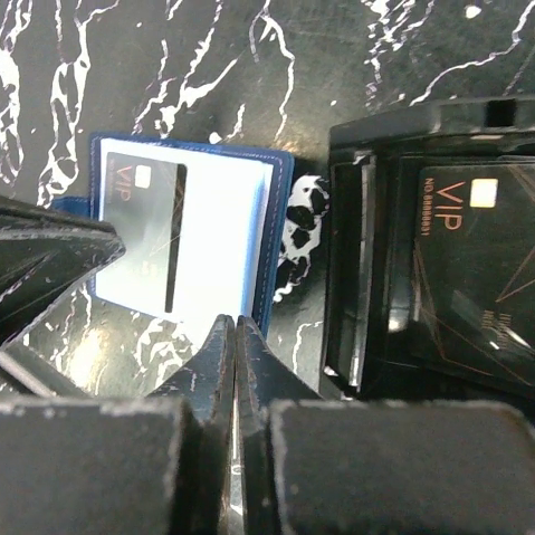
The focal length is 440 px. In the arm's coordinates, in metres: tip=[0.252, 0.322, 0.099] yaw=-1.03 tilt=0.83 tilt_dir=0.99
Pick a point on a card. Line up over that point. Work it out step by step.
Card: at (495, 222)
Going straight down, the gripper lands at: (309, 288)
Error right in the image ≈ 0.080 m
Error up in the image ≈ 0.035 m
Image right, in the arm's axes = (cos(yaw), sin(yaw)) = (cos(-1.03), sin(-1.03)) = (0.515, -0.857)
Image up, in the arm's axes = (-sin(yaw), cos(yaw)) = (0.857, 0.515)
Move = error right × image right + error up × image up = 0.080 × (0.515, -0.857) + 0.035 × (0.857, 0.515) = (0.071, -0.051) m
Target = tip + move = (0.252, 0.322) + (0.071, -0.051) = (0.323, 0.271) m
Length of the move = √(0.071² + (-0.051)²) = 0.087 m
Lined up before moving (within 0.02 m)? 0.087 ≥ 0.02, so no
